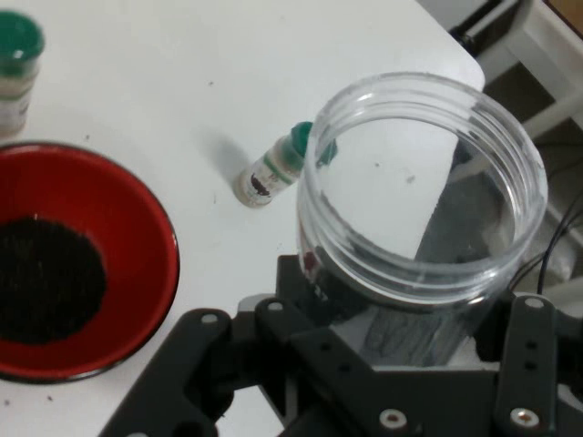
Question: how far away is the surface at (36,122) from the camera in this shot
Answer: 42.7 cm

Question: The surface at (55,157) or the surface at (253,262), farther from camera?
Answer: The surface at (253,262)

Question: If I'm looking through this camera, how far away is the surface at (268,406)?
Answer: 43.9 cm

Question: How far does the surface at (156,203) sit from the surface at (36,122)?
Answer: 12.6 cm

Question: How much distance separates the camera from the surface at (176,242)?
Answer: 38.3 cm

